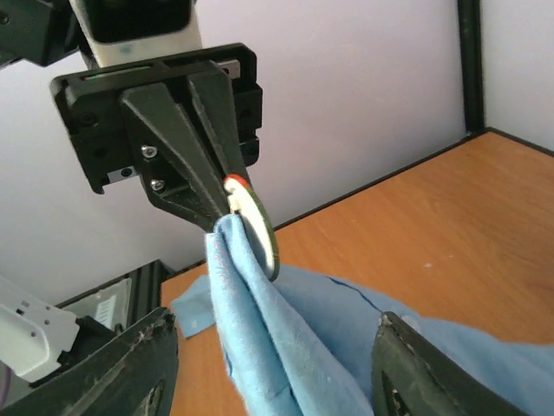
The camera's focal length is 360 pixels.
<question>Along the optical axis, what's the offset from pixel <552, 285> to pixel <198, 309>, in cm?</question>
<answer>about 16 cm</answer>
<question>Is the separation between pixel <219, 391> and the camera under 100 cm? Yes or no?</question>
<answer>yes</answer>
<question>Pixel <462, 288> further away than pixel <548, 188>? Yes or no?</question>
<answer>no</answer>
<question>Depth-wise, pixel <419, 160> or pixel <30, 174>: which comes first?</question>
<answer>pixel <30, 174></answer>
<question>If you measured straight from pixel <419, 160> to pixel <198, 309> with a ruler, what would you get, in cm?</question>
<answer>about 52 cm</answer>
